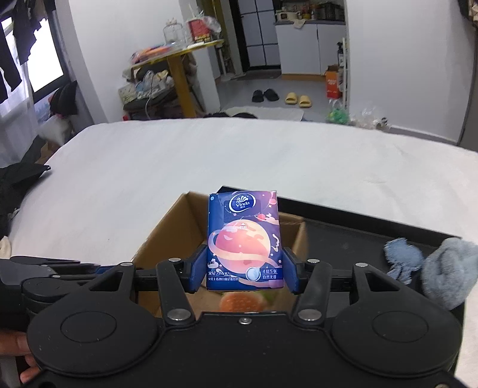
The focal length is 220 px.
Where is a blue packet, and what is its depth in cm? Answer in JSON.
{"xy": [244, 251], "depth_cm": 12.6}
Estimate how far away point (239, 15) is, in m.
2.343
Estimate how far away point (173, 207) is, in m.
0.250
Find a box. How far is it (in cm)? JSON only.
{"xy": [181, 231], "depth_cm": 26.8}
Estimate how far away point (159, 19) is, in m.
1.230
